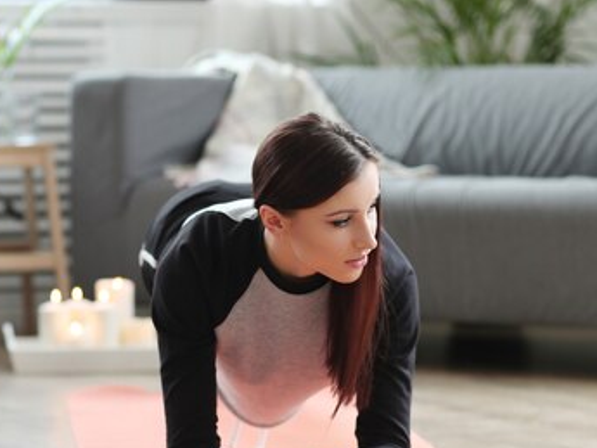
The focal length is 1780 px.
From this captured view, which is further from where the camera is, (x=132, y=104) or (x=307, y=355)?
(x=132, y=104)

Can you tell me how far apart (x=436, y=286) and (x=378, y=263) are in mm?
1561

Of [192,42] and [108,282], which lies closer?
[108,282]

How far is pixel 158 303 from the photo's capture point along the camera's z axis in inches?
91.4

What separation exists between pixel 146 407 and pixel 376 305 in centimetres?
108

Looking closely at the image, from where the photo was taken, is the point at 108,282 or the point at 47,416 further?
the point at 108,282

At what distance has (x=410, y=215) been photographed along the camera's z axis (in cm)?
382

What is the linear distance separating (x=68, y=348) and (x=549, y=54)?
5.68 ft

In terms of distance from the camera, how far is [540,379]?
3755 mm

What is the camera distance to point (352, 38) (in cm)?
497

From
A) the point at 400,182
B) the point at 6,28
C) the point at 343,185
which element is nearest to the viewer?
the point at 343,185

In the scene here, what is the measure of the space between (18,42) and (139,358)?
1.14 m

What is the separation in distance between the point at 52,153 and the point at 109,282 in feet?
1.85

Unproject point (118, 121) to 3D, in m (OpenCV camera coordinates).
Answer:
(-0.43, -0.24, 4.24)

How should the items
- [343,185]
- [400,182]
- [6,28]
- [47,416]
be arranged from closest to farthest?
[343,185], [47,416], [400,182], [6,28]

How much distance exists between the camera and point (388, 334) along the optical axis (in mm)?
2340

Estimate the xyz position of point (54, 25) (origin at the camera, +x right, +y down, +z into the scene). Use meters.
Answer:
(-0.67, -0.55, 4.91)

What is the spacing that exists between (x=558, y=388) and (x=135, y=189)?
117cm

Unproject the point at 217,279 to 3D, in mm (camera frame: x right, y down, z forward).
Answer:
(-106, 72, 2317)

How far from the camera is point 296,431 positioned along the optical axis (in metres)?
2.96

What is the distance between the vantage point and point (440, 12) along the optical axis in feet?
16.8

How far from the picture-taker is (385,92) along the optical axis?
4.48 metres

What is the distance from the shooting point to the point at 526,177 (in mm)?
4308
